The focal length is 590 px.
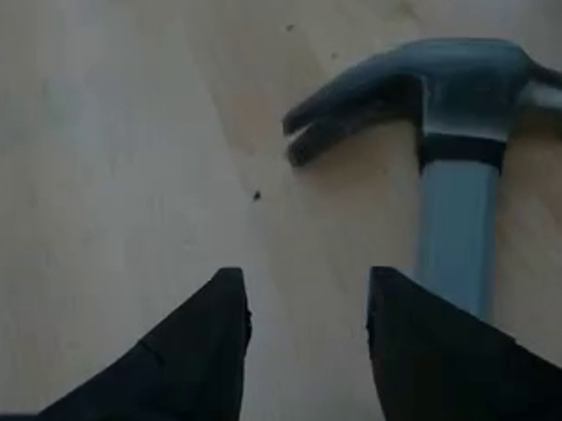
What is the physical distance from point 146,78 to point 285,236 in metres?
0.089

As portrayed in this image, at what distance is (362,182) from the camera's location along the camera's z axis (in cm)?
19.3

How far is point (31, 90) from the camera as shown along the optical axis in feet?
0.742

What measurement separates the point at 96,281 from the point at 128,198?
3.1cm

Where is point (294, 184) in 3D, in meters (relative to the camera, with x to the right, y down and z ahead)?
(0.004, -0.009, 0.194)

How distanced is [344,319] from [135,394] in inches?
4.50

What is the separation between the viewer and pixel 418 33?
0.224 metres

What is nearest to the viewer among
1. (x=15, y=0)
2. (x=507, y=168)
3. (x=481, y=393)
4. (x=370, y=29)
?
(x=481, y=393)

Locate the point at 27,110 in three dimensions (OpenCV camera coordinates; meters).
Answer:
(-0.098, -0.039, 0.221)

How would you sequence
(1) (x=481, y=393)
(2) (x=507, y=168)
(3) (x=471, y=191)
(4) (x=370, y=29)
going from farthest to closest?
(4) (x=370, y=29)
(2) (x=507, y=168)
(3) (x=471, y=191)
(1) (x=481, y=393)

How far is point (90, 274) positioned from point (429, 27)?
15.3 cm

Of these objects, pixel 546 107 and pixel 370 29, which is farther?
pixel 370 29

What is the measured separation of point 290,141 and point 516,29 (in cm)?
9.6

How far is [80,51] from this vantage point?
0.235 metres

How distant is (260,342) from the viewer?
169 mm

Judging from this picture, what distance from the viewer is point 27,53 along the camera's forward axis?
23.8 centimetres

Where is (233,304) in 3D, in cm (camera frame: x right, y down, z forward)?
(-0.7, 1.4, 9.0)

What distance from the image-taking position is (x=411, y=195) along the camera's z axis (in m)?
0.189

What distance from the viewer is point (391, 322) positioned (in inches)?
3.58

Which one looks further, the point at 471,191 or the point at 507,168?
the point at 507,168

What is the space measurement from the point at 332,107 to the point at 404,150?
0.096ft

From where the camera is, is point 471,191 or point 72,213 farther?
point 72,213

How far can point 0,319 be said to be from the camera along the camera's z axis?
179 mm
